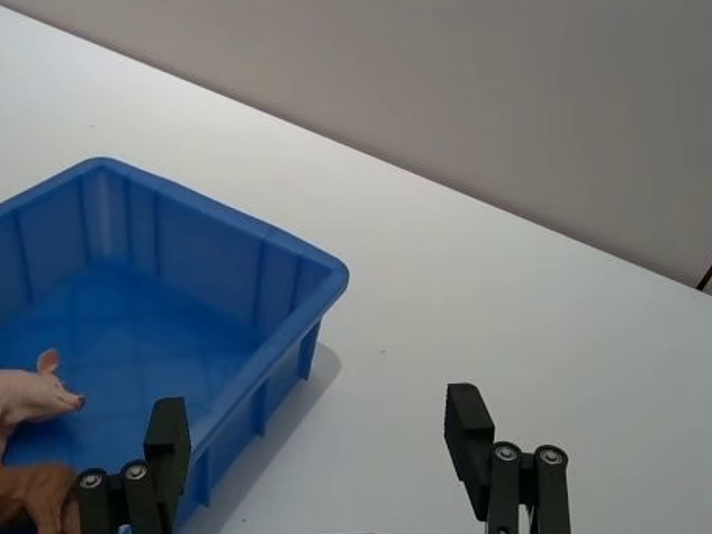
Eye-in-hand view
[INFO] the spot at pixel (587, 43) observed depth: 48 cm.
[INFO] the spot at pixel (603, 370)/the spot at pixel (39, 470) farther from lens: The spot at pixel (603, 370).
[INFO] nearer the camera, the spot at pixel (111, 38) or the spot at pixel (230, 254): The spot at pixel (230, 254).
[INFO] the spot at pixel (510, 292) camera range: 45 cm.
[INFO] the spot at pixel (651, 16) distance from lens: 45 cm.
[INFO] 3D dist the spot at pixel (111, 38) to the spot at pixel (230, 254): 47 cm.
